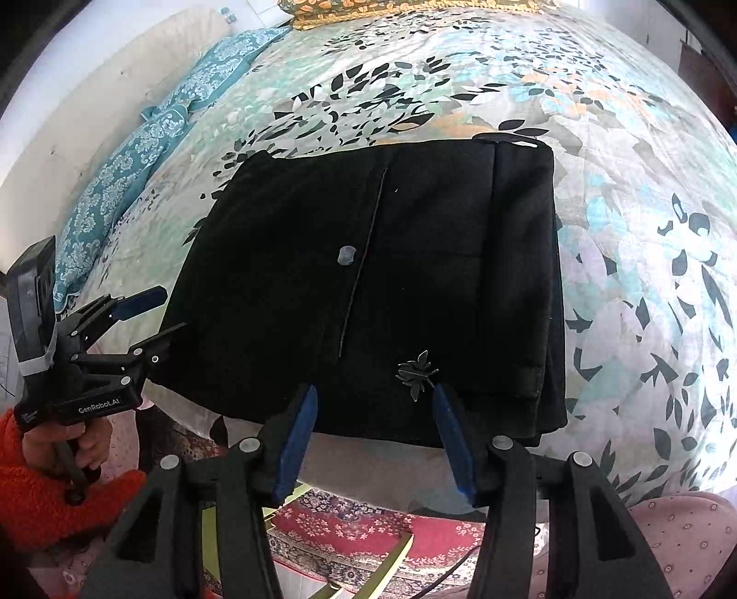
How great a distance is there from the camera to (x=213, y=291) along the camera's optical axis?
0.188 meters

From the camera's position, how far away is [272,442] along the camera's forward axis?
7.3cm

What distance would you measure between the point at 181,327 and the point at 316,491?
58.7 centimetres

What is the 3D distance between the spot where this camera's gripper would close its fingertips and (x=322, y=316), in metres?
0.048

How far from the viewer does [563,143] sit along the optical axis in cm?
19.8

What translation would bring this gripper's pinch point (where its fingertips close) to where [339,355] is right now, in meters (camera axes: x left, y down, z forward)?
(0.017, -0.018, 0.005)

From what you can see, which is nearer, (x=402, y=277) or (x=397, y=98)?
(x=402, y=277)

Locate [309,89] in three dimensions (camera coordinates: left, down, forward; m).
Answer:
(0.118, -0.425, 0.396)

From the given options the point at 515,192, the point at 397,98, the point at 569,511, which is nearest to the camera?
the point at 569,511

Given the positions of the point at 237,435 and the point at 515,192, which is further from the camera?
the point at 237,435

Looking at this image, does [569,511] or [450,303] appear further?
[450,303]

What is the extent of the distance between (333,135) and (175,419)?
1.294 ft

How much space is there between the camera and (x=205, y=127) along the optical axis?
0.523m

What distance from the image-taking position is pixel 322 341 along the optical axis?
0.139 m

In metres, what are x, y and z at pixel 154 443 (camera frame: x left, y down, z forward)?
(0.927, 0.542, 0.846)

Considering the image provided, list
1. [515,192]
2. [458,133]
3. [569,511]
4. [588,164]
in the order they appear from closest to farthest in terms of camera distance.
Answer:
[569,511] < [515,192] < [588,164] < [458,133]

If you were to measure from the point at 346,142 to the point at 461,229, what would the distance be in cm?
24.6

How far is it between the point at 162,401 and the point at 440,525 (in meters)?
0.580

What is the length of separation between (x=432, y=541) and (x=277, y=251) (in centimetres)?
65.4

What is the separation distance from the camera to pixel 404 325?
0.421 feet

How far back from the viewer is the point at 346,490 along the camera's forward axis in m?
0.166

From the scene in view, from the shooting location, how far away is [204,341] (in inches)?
6.89

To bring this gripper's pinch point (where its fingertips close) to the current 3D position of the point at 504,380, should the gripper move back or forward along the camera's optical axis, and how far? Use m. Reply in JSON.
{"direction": "back", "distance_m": 0.022}

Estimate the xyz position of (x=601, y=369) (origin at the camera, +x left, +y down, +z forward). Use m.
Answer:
(-0.139, 0.032, 0.128)

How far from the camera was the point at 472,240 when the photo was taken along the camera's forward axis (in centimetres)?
12.7

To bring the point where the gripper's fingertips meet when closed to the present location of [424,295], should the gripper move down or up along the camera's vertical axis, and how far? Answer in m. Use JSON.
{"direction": "up", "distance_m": 0.046}

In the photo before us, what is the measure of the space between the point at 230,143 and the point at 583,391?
0.624 metres
